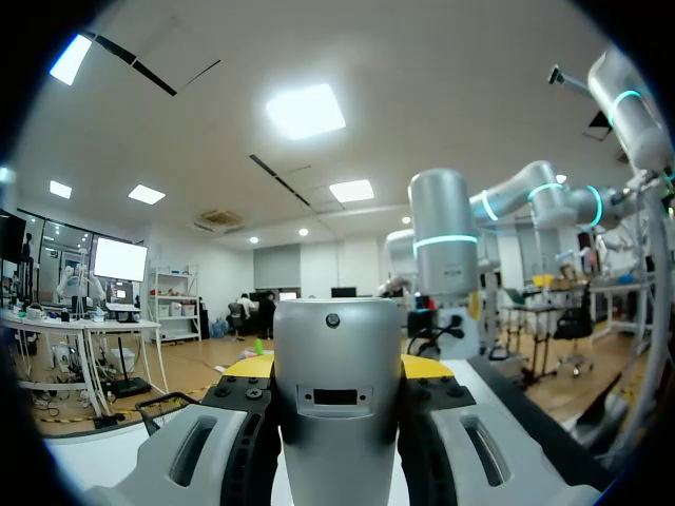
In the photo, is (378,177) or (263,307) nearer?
(378,177)

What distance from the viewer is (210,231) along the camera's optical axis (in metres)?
4.528

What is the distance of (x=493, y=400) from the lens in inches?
11.74

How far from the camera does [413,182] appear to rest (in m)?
0.322

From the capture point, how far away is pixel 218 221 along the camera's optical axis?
162.80 inches

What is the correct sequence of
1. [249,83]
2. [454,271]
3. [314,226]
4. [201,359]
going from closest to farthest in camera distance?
[454,271], [249,83], [201,359], [314,226]

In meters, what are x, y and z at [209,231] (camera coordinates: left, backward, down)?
(3.094, -4.508, -0.683)

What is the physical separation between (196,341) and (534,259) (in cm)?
775.5

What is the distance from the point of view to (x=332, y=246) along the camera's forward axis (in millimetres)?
5551

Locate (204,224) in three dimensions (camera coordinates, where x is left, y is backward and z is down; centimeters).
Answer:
(299.4, -412.6, -79.6)

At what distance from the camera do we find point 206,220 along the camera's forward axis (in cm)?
397.1

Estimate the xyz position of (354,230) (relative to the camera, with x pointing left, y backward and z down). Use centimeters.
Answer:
(-28.1, -509.2, -69.8)

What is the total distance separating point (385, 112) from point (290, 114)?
2.954ft

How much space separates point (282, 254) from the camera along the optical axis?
574.0 centimetres

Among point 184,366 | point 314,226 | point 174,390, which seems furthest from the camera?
point 314,226

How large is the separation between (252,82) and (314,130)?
81.1 cm

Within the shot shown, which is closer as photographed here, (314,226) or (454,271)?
(454,271)

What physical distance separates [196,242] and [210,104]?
406.4 cm

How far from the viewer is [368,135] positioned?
2144 mm

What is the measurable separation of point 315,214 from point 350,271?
5.795 ft

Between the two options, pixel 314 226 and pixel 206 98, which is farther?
pixel 314 226

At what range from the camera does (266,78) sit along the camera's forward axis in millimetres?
1278

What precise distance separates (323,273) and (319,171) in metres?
3.089
